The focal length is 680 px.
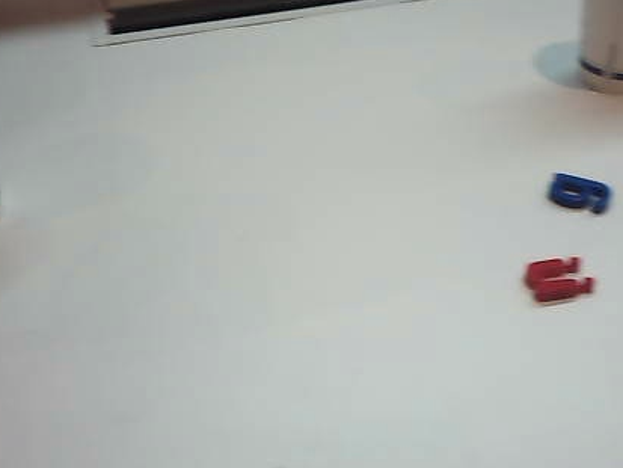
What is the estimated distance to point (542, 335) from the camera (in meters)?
0.29

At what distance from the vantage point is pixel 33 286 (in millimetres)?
337

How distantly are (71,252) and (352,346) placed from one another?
155 millimetres

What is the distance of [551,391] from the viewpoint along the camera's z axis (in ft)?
0.89

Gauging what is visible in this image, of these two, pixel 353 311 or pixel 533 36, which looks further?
pixel 533 36

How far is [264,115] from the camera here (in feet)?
1.47

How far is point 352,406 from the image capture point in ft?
0.89

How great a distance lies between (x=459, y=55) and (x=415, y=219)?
0.20m

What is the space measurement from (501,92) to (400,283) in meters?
0.20

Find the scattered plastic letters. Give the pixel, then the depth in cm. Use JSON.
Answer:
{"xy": [560, 278], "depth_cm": 31.7}

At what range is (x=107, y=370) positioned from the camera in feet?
0.97

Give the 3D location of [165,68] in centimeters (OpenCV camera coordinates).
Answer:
(-10.6, -12.0, 50.5)

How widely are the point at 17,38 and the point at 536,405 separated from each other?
0.48 m

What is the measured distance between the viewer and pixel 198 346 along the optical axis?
30.1 centimetres

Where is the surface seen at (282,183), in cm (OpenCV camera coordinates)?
(-1.6, -2.9, 38.9)

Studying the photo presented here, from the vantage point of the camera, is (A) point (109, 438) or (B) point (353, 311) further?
(B) point (353, 311)

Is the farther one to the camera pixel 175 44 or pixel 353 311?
pixel 175 44

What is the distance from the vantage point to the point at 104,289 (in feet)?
1.09
